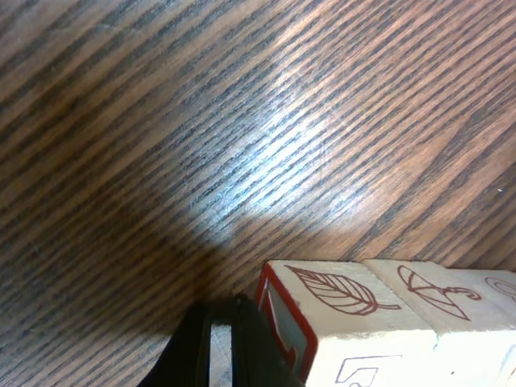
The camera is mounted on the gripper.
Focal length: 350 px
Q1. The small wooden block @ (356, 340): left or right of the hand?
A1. Right for the small wooden block @ (356, 340).

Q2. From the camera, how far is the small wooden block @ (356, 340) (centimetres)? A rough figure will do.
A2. That's 7 cm.

